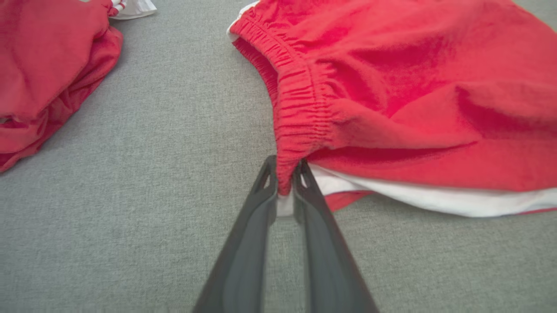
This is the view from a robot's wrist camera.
Need depth of the garment seen at <391, 87> from the camera. Answer: It's 14.0 centimeters away.
From the camera, how far is the point at <169, 234>? Answer: Looks like 14.6 centimeters.
Is the point at <340, 51> further back in the scene than the point at <104, 122>? (yes/no) Answer: no
Of the point at <222, 31> and the point at <359, 149>, which sits deeper in the scene? Answer: That would be the point at <222, 31>.
Depth check: which is nearer the camera, the point at <46, 85> or the point at <476, 112>? Answer: I'd say the point at <476, 112>.
I want to know how far the point at <476, 112> is from the garment seen at <391, 87>. Answer: About 5.2 centimeters apart.
